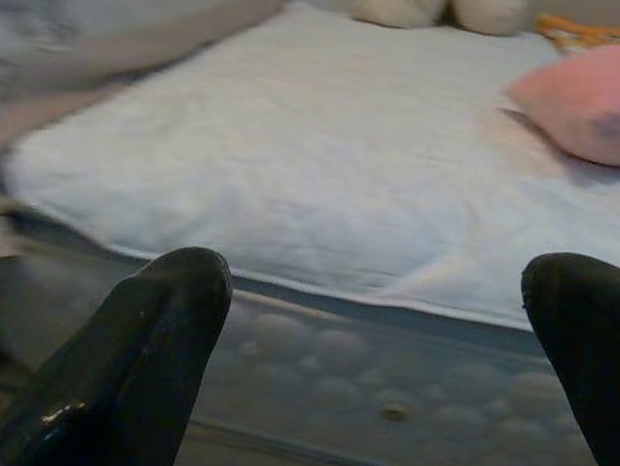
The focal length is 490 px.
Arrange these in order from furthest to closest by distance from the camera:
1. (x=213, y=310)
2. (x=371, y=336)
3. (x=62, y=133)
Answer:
(x=62, y=133), (x=371, y=336), (x=213, y=310)

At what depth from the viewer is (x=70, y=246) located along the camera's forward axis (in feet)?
1.736

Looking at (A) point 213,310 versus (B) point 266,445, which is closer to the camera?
(A) point 213,310

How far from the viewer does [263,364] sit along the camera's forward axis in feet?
1.795

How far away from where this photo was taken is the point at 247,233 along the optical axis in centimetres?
50.9

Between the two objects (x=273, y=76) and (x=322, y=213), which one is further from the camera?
(x=273, y=76)

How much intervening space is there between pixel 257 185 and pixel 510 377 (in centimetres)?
33.3

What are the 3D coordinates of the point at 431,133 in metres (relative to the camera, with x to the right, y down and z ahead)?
(0.174, -0.142, 0.686)

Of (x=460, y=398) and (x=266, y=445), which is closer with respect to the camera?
(x=460, y=398)

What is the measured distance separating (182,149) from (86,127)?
0.135m

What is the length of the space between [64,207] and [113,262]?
0.247 feet

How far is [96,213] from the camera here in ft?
1.707

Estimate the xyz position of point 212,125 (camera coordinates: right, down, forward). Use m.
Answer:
(-0.131, -0.145, 0.664)

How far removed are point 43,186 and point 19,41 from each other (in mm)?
216

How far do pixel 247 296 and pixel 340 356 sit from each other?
0.117m

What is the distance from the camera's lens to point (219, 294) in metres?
0.097

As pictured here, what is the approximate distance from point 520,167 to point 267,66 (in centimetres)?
51.2

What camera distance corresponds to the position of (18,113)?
598mm

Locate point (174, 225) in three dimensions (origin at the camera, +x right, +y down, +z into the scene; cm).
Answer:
(-14.1, -0.7, 51.7)

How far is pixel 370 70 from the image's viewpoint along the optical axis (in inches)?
36.84

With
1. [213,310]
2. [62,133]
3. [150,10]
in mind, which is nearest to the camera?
[213,310]

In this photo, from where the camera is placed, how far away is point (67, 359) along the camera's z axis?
0.063 meters

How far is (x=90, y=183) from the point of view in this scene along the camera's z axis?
1.755 ft
